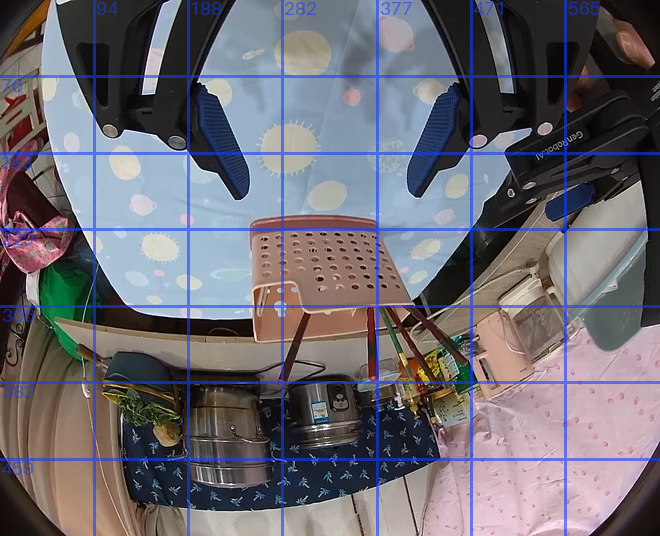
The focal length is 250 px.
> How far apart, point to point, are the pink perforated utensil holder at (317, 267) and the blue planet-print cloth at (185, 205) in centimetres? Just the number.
18.4
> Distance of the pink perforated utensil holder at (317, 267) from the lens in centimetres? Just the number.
29.2
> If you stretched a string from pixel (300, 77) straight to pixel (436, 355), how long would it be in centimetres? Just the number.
102.4
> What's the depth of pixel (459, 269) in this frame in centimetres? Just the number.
71.3
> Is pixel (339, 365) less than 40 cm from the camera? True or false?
False.
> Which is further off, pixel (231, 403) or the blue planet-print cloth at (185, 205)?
pixel (231, 403)
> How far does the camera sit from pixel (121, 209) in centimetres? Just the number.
25.4
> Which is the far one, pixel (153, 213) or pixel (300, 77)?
pixel (153, 213)
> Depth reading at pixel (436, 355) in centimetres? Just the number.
91.8
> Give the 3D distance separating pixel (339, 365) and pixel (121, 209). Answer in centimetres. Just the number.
73.3
